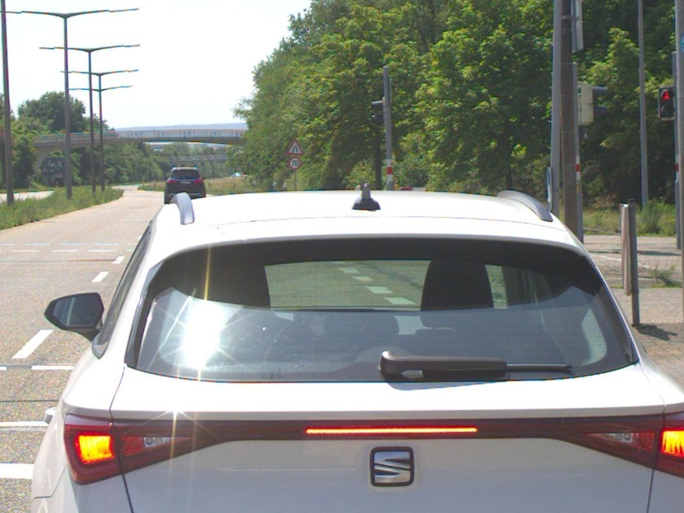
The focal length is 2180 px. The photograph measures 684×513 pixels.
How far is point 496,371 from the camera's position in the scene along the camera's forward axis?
16.1ft

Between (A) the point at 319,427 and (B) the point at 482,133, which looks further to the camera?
(B) the point at 482,133

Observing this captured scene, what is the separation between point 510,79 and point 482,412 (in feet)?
200

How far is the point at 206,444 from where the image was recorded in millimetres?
4807

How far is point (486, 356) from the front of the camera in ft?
15.9

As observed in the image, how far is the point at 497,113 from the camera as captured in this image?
63597 millimetres

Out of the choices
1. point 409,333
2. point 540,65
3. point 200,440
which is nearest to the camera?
point 200,440

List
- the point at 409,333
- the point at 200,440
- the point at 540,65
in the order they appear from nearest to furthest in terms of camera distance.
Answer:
the point at 200,440, the point at 409,333, the point at 540,65

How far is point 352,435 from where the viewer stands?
15.6ft

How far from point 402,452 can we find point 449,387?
19cm

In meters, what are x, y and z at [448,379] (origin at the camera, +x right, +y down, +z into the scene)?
(0.24, 0.27, 4.89)

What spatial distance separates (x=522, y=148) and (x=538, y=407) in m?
60.0

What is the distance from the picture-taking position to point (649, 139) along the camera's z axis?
60200 millimetres

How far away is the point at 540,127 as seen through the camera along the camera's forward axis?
2528 inches

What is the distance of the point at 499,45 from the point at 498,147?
3471 mm

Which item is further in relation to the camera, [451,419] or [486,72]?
[486,72]

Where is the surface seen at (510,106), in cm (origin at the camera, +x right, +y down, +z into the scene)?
(491, -436, 6356)

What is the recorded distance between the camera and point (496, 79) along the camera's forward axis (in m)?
65.2

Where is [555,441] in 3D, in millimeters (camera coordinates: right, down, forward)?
(468, 404, 4821)

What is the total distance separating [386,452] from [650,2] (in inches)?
2259

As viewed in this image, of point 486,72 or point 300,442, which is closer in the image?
point 300,442

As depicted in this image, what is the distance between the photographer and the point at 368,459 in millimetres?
4789

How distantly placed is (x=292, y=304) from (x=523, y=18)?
60665mm
